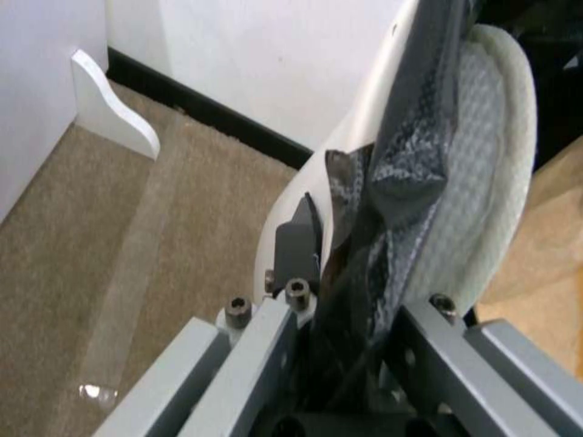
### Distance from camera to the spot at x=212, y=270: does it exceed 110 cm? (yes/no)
no

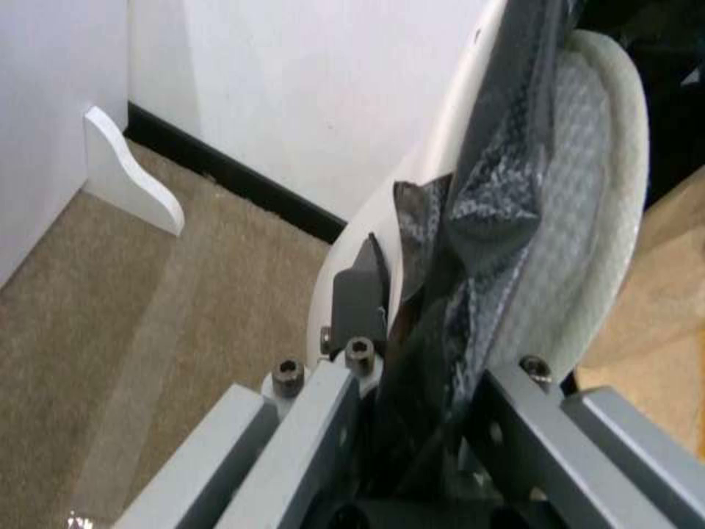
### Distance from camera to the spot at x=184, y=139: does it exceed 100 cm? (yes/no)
no

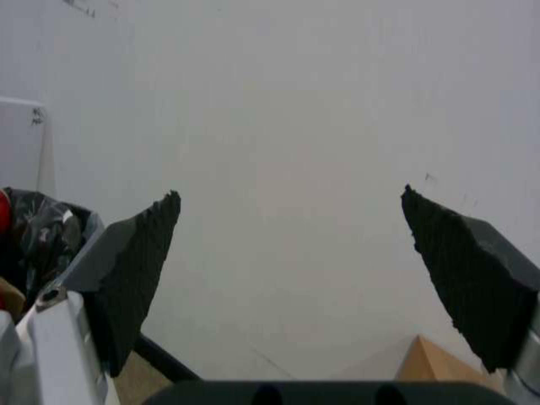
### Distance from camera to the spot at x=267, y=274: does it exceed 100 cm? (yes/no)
no

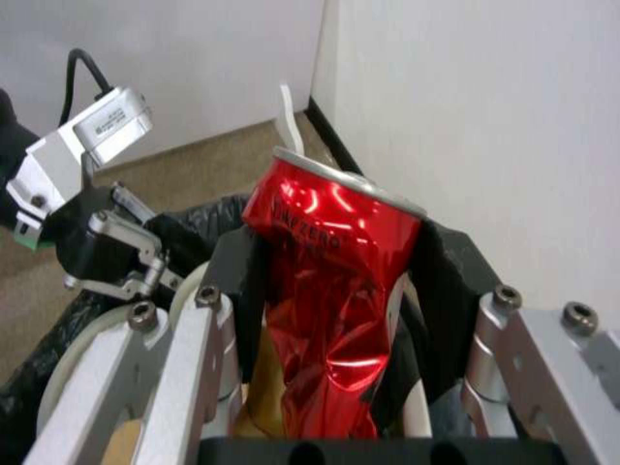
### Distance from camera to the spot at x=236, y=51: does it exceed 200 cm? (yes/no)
no

